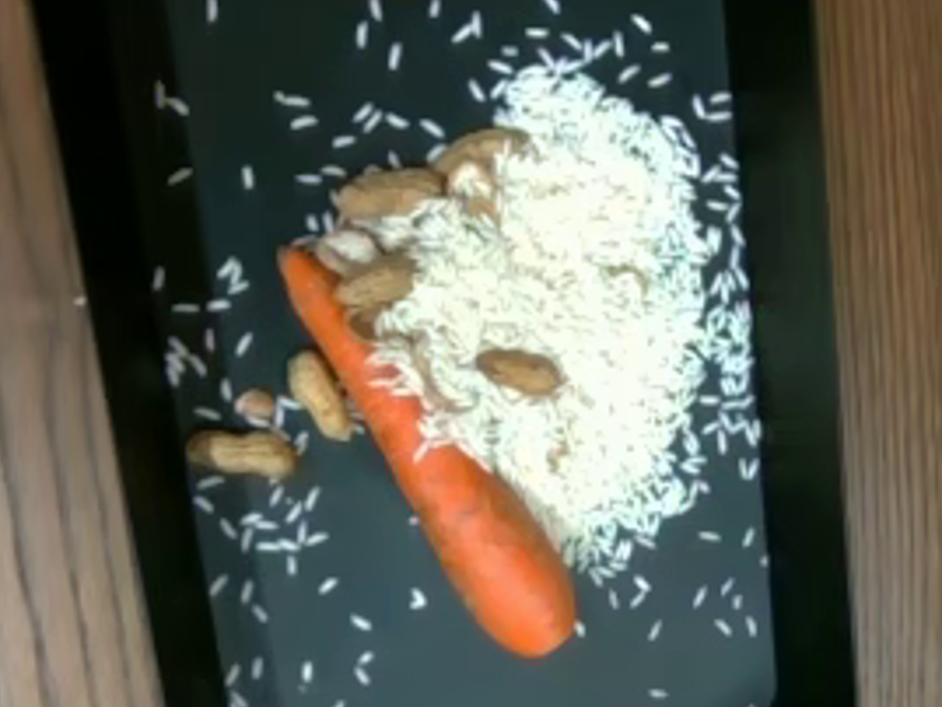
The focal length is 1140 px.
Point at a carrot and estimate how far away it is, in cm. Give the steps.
Pixel: (502, 565)
Opposite edges: (292, 249), (556, 645)
Size in the image = sqrt((556 - 292)^2 + (645 - 249)^2) = 476 px
True size: about 12.8 cm
Depth = focal length * true size / size in the image = 1140 * 12.8 / 476 = 30.7 cm
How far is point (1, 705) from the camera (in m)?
0.318
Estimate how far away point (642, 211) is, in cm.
31.8
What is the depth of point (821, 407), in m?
0.341
